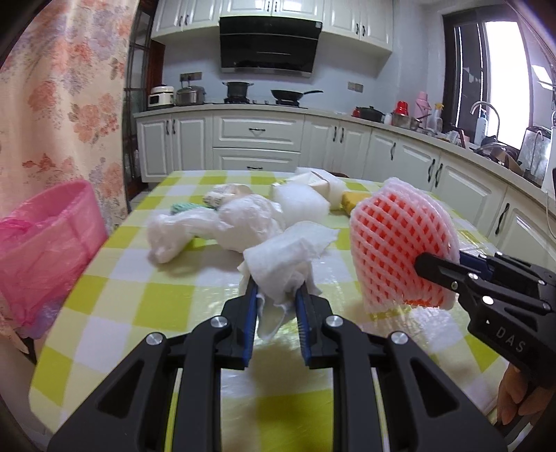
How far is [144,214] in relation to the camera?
0.318 m

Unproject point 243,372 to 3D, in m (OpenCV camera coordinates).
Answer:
(-0.026, 0.110, 0.136)

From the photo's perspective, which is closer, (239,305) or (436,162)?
(239,305)

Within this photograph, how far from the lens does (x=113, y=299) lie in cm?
17.0

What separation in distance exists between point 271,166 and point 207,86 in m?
1.182

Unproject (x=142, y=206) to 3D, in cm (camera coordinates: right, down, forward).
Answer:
(-24.9, -4.1, 34.1)

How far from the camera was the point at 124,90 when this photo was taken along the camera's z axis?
4.444 feet

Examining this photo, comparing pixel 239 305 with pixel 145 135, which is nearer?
pixel 239 305

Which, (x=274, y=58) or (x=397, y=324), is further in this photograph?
(x=274, y=58)

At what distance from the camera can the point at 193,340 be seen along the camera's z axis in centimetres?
6.5

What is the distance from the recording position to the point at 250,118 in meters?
1.552

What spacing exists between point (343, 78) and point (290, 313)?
2.435 metres

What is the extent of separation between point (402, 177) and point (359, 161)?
2.029 ft

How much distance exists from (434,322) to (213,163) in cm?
184.7

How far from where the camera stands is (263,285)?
10.6cm

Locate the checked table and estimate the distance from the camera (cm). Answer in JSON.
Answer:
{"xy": [139, 303], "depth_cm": 17.5}

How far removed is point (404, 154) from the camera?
3.731 ft

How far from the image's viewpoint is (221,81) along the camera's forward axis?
5.865 ft

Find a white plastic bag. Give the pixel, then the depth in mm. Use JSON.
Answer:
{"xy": [222, 223], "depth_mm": 225}

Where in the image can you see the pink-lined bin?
(52, 236)

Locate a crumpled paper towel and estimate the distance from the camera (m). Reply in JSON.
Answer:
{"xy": [290, 256], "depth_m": 0.114}
